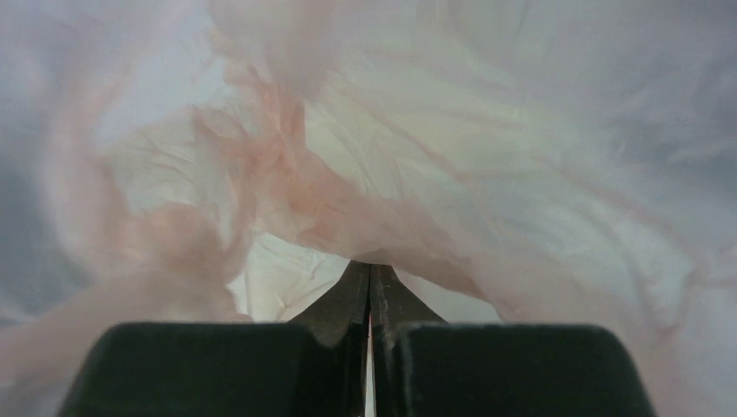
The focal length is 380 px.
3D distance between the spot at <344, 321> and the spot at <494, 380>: 5cm
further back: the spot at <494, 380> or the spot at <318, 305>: the spot at <318, 305>
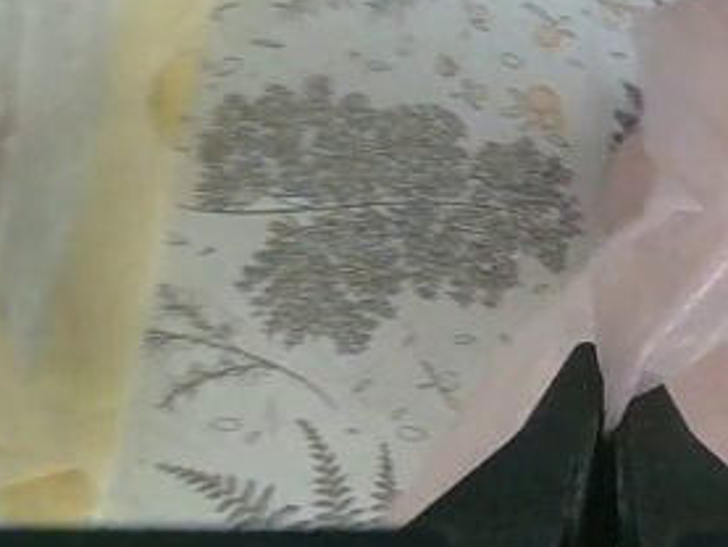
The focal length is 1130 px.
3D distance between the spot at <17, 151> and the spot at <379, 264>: 11cm
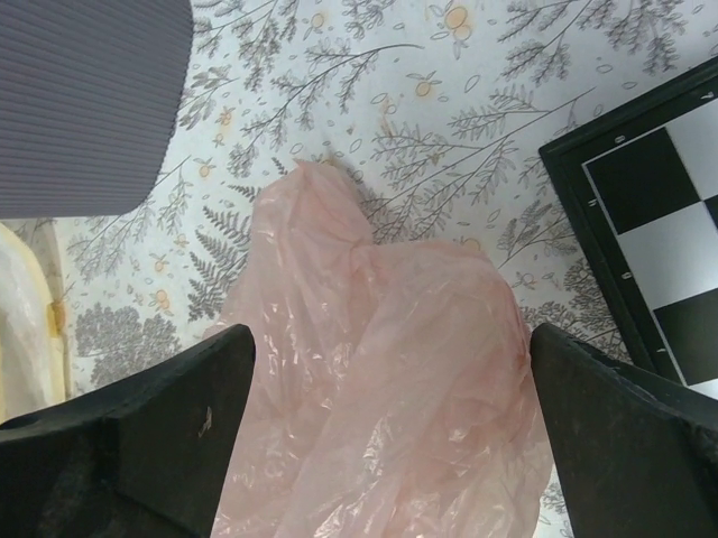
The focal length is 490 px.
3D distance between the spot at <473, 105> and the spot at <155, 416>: 24cm
